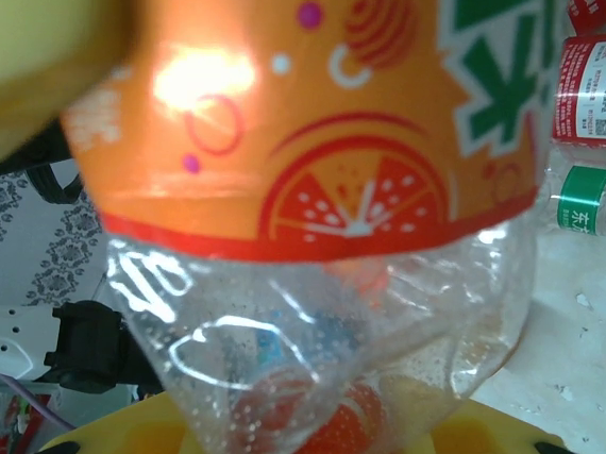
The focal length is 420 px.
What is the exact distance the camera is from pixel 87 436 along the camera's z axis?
0.064 metres

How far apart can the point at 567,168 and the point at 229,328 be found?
235 millimetres

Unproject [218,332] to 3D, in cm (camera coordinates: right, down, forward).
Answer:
(-1.1, 1.4, 5.6)

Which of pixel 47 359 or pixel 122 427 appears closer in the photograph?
pixel 122 427

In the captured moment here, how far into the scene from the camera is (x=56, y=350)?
0.405 metres

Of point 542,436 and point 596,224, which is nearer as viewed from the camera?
point 542,436

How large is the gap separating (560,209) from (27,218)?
72.8 cm

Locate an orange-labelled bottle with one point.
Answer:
(317, 118)

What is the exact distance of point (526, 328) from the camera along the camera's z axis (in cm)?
25.5

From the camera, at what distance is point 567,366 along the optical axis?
0.234 metres

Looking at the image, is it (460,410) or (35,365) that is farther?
(35,365)

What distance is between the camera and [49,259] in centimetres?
70.4

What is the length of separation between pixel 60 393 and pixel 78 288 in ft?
0.603

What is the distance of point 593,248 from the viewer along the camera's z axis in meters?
0.244

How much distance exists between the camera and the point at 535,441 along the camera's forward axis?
6.2 centimetres

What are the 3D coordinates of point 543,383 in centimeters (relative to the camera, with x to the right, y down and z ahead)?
(14.1, 9.2, 23.9)

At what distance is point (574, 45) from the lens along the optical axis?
229 mm

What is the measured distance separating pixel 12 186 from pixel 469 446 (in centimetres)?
74.8
